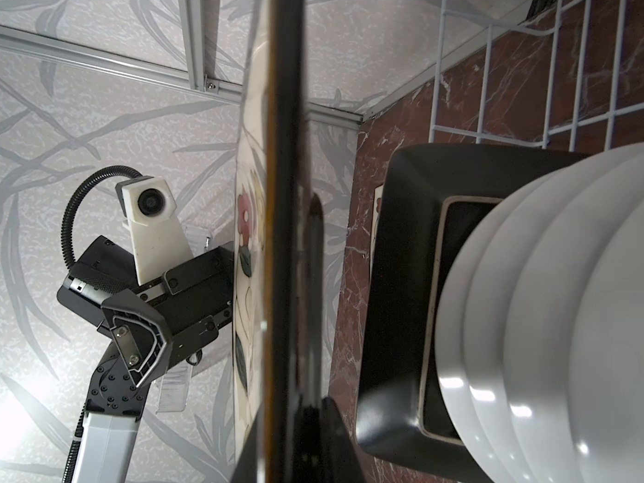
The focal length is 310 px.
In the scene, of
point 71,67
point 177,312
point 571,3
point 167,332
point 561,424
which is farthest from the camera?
point 71,67

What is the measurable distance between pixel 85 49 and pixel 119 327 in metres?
0.66

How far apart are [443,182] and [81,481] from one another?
0.44 meters

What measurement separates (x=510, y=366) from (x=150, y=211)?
0.860ft

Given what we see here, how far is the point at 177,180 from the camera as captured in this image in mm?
688

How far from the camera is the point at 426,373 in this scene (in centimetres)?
20.0

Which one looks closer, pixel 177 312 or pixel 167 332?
pixel 167 332

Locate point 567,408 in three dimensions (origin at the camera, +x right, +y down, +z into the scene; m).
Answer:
(0.094, 0.060, 0.132)

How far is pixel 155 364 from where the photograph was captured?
8.35 inches

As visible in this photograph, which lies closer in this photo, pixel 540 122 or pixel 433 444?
pixel 433 444

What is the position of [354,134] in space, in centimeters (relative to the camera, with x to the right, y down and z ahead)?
(8.0, -26.7, 82.6)

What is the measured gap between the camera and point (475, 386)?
17.5 cm

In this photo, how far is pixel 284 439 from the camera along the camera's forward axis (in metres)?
0.06

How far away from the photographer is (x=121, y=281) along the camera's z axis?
0.29m

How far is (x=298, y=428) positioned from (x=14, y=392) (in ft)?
2.87

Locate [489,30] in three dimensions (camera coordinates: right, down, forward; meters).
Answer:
(0.222, -0.266, 0.433)

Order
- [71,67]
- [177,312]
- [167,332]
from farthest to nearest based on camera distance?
[71,67], [177,312], [167,332]

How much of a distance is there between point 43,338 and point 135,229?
0.61 m

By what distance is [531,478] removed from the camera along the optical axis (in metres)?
0.17

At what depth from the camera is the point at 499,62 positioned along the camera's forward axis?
40.7cm

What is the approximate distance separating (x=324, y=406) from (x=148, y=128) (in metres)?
0.75

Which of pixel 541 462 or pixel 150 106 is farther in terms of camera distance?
pixel 150 106

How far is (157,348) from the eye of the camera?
0.687 feet
